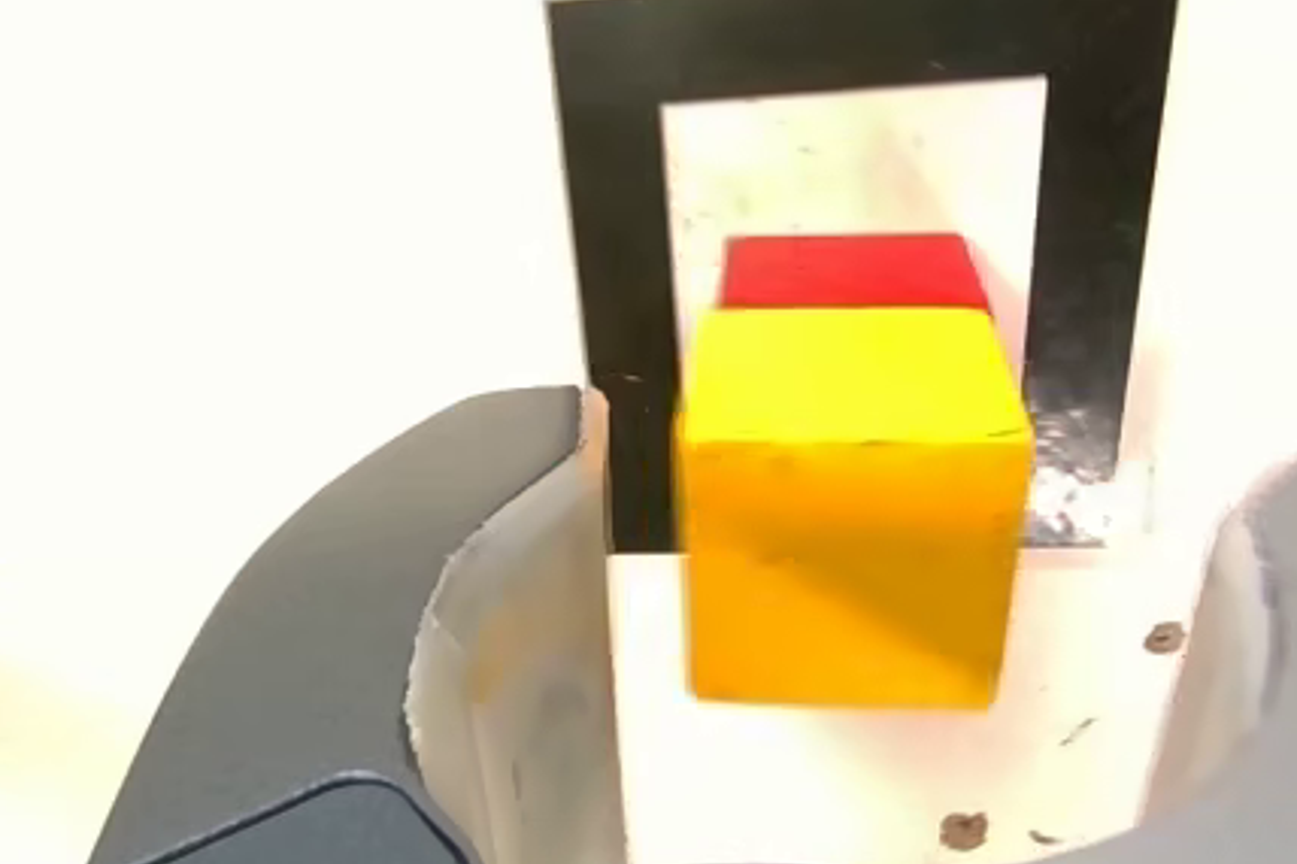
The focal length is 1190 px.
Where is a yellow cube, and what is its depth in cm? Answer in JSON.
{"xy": [853, 441], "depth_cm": 13.5}
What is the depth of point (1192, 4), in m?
0.179
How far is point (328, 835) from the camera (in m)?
0.070
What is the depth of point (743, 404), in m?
0.144
